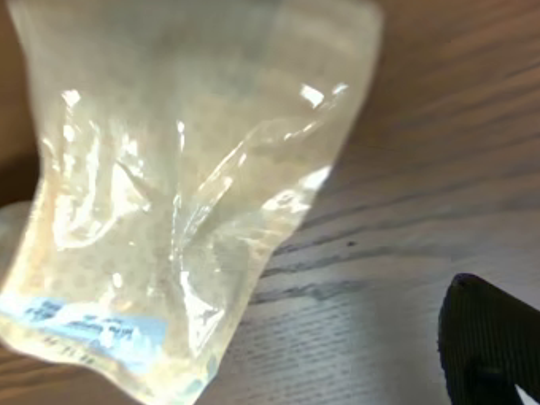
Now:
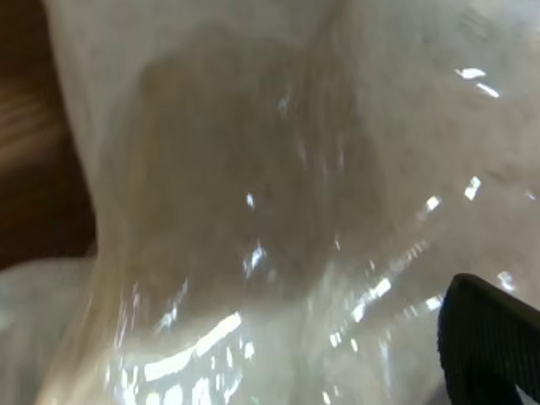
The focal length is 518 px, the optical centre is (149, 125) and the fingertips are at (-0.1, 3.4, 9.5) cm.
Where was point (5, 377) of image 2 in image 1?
[2, 254]
